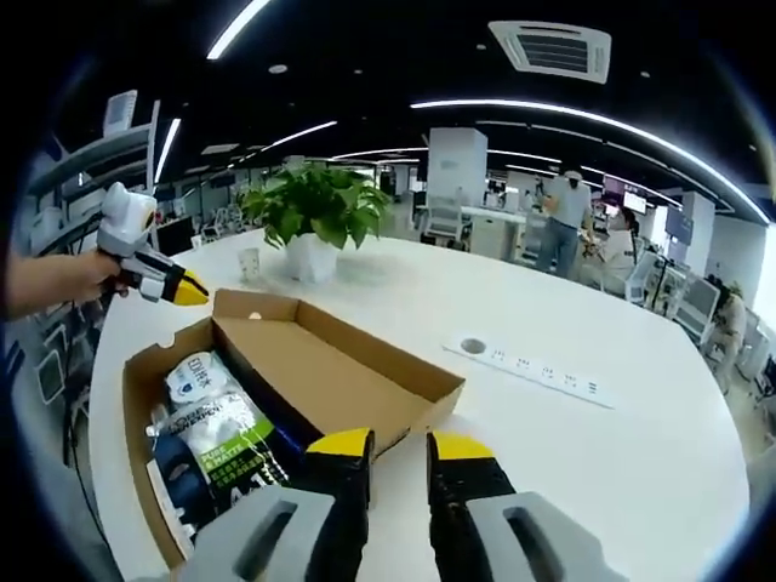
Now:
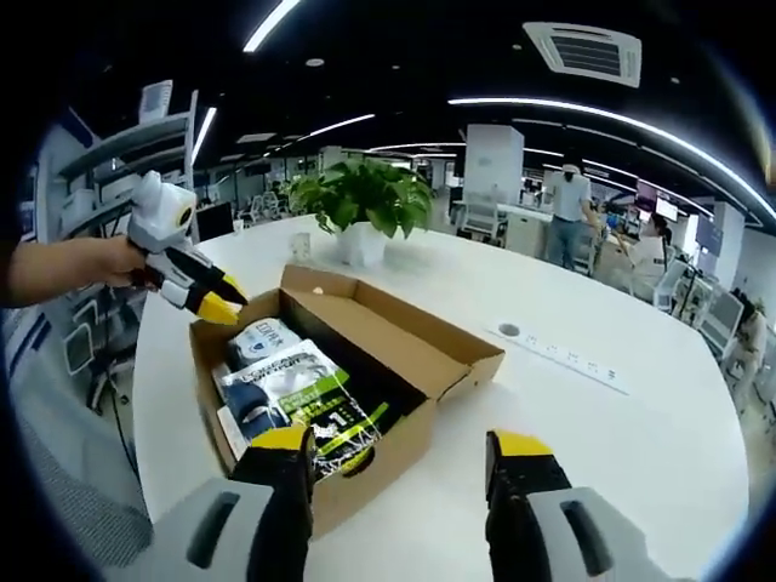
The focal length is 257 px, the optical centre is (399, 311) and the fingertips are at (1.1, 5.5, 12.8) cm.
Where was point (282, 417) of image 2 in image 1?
[204, 477]
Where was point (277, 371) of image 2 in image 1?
[200, 420]
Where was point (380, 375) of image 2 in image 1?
[303, 428]
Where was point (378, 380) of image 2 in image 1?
[303, 433]
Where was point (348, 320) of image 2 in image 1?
[284, 351]
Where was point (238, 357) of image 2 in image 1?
[169, 399]
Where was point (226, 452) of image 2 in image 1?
[155, 514]
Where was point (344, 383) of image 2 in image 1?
[267, 437]
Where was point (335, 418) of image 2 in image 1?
[256, 481]
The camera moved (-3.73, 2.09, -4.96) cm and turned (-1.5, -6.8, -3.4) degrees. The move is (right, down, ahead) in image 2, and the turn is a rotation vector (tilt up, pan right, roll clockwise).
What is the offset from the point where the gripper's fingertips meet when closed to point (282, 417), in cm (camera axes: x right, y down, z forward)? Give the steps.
Match in image 1: (204, 477)
Lens distortion: too large to triangulate
Depth by eye ≈ 18.4 cm
Right of the camera ≈ -9.6 cm
Down from the camera ≈ 8.8 cm
From the fingertips = (right, down, depth) - fingertips = (-9.6, 8.8, 18.4) - (1.1, 5.5, 12.8) = (-10.7, 3.3, 5.6) cm
Between the fingers? no
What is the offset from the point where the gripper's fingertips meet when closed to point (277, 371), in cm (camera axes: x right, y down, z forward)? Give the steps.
Match in image 1: (200, 420)
Lens distortion: too large to triangulate
Depth by eye ≈ 23.2 cm
Right of the camera ≈ -12.2 cm
Down from the camera ≈ 6.0 cm
From the fingertips = (right, down, depth) - fingertips = (-12.2, 6.0, 23.2) - (1.1, 5.5, 12.8) = (-13.3, 0.5, 10.4) cm
Between the fingers? no
